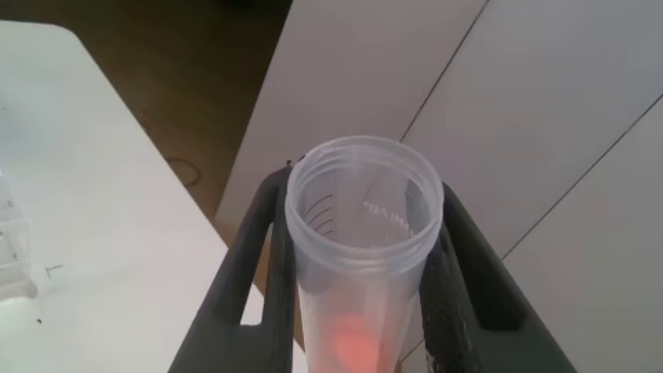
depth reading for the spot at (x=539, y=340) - 8 centimeters
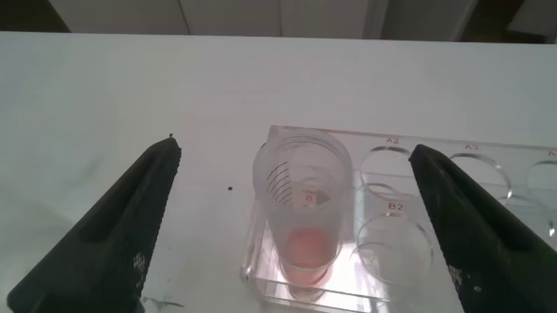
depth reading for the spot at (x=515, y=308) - 7 centimeters
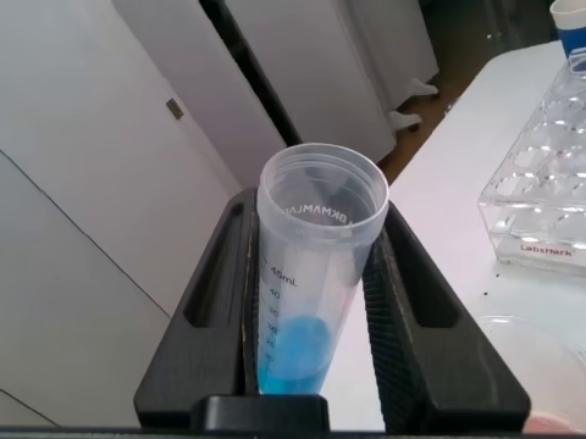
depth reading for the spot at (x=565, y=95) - 39 centimeters
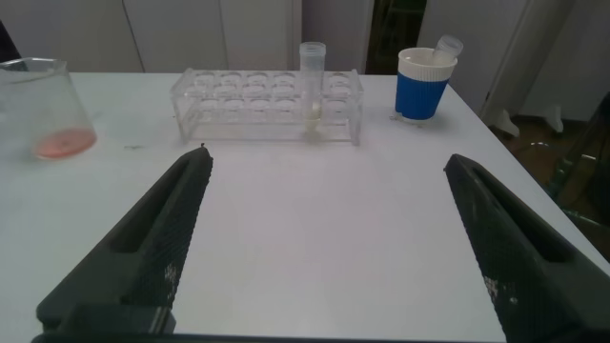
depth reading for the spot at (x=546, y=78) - 168 centimeters
